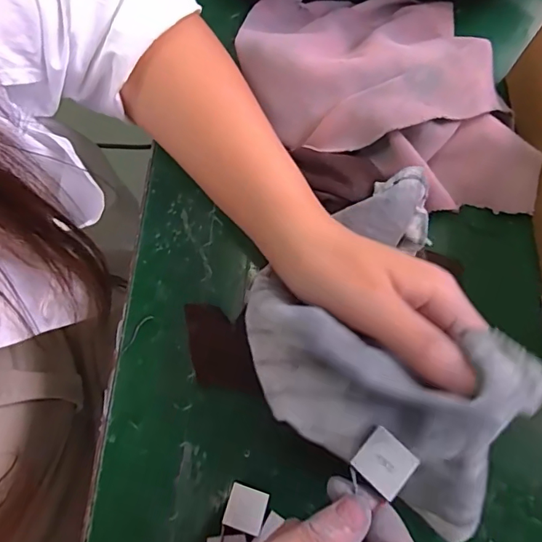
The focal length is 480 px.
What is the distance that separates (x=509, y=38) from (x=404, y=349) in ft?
0.89

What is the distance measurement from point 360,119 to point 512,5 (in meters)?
0.17

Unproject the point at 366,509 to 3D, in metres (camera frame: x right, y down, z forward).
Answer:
(0.037, 0.090, 0.199)

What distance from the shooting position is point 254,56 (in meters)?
0.29

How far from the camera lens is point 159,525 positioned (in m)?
0.27

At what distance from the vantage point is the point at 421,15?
0.32 metres

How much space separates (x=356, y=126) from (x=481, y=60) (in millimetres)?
81

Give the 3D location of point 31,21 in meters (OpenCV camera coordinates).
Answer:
(-0.124, -0.130, 0.231)

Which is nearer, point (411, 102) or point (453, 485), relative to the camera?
point (453, 485)

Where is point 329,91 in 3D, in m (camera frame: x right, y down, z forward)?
(0.035, -0.109, 0.281)

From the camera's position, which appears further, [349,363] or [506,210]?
[506,210]

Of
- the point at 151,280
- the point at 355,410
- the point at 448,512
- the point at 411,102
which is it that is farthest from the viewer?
the point at 151,280

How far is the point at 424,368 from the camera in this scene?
19.3cm

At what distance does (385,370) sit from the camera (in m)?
0.19

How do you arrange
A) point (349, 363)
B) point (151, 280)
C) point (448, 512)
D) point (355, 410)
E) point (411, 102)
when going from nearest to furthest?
point (349, 363) < point (355, 410) < point (448, 512) < point (411, 102) < point (151, 280)

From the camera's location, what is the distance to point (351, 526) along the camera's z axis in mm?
194

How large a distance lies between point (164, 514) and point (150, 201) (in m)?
0.18

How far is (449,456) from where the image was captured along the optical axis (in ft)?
0.69

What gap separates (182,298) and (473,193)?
0.19 m

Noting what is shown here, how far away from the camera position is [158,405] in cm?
28.2

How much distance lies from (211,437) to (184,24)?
9.32 inches

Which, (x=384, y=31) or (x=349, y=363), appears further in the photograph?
(x=384, y=31)

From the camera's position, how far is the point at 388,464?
0.669ft
